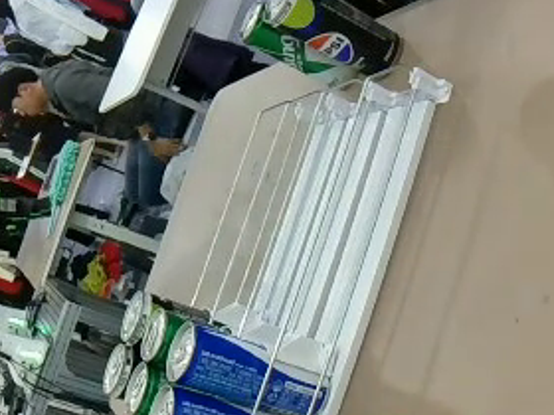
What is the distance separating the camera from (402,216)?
0.624m

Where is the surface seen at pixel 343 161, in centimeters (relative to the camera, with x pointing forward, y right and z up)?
(74.9, 7.0, 4.9)

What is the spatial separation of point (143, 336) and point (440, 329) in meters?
0.285

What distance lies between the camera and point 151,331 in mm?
653

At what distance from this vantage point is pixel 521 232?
0.487m

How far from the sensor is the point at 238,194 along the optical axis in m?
0.989

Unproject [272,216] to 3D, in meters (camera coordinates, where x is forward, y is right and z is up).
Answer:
(0.866, -0.006, -0.011)

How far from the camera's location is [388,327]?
579 mm

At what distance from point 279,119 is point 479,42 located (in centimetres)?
39.1

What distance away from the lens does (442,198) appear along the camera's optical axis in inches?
22.97

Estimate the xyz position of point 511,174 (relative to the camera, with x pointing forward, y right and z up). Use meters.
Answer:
(0.517, 0.175, 0.026)

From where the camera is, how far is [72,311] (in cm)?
267.3

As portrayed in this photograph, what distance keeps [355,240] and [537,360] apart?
0.267 m

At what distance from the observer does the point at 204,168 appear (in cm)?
117.8

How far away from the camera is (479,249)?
1.697ft
